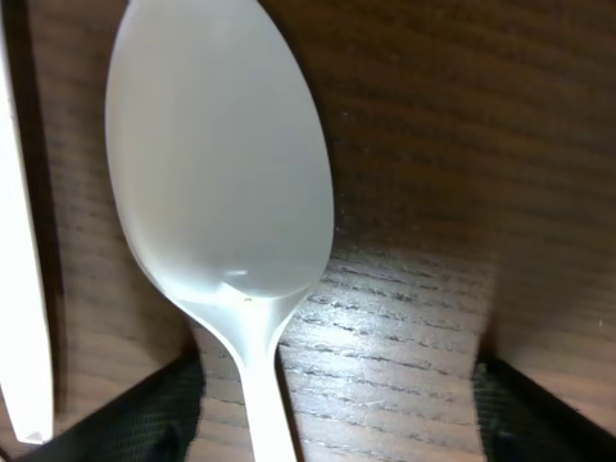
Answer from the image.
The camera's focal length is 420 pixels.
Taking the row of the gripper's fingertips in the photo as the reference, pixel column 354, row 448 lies below it.
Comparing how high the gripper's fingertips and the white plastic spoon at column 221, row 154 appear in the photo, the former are lower.
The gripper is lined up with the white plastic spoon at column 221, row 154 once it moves 1.8 centimeters left and 5.3 centimeters up.
